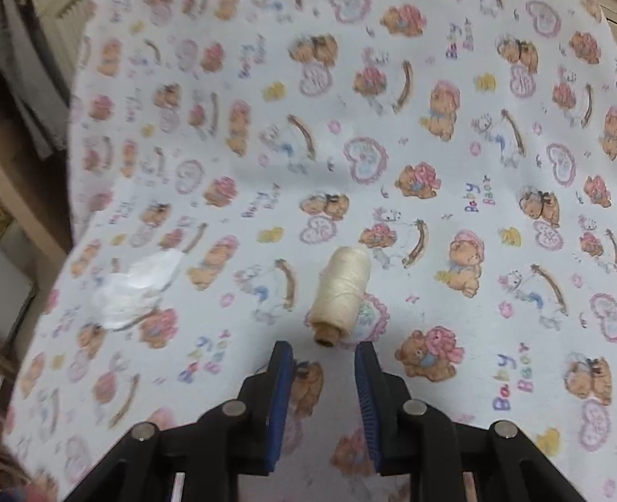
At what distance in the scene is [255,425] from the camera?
0.234ft

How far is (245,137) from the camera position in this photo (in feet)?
0.796

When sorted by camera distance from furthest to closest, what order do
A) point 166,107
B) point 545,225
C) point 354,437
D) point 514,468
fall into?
1. point 166,107
2. point 545,225
3. point 354,437
4. point 514,468

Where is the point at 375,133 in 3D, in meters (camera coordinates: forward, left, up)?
(0.215, -0.049, 0.089)

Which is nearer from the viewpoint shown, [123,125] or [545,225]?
[545,225]

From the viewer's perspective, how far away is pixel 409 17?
0.172 m

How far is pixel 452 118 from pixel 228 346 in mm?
221

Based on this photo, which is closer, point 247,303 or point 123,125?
point 247,303

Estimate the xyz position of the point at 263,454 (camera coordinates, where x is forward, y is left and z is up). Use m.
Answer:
(0.063, 0.012, -0.050)

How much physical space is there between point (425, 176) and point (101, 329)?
27.5cm

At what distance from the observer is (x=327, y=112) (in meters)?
0.215

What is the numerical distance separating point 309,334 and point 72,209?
0.318 meters

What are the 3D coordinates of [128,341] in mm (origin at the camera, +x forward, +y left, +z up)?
(179, 126, -61)

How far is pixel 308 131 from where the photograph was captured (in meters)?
0.223

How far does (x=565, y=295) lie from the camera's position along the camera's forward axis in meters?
0.135

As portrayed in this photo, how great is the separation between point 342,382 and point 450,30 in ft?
0.830

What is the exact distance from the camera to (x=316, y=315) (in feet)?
0.479

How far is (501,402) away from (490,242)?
10.2 centimetres

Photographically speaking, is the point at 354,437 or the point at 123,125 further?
the point at 123,125

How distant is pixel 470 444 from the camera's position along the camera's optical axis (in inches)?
2.28

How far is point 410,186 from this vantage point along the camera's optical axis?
21.6 cm

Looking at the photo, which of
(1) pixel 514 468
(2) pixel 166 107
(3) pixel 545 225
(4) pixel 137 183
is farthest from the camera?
(4) pixel 137 183
